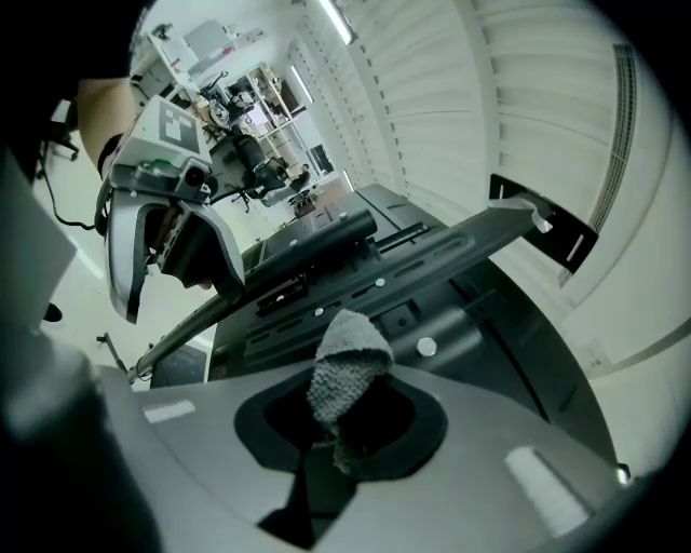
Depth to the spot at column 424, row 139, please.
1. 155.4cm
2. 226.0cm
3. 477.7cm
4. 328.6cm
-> 1
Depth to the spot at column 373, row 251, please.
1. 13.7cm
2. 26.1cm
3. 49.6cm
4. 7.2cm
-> 2
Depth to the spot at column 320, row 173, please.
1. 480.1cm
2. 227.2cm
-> 1
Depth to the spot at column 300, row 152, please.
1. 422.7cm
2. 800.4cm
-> 1
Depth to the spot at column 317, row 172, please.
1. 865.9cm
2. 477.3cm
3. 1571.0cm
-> 2
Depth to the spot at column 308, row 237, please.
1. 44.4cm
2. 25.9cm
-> 2
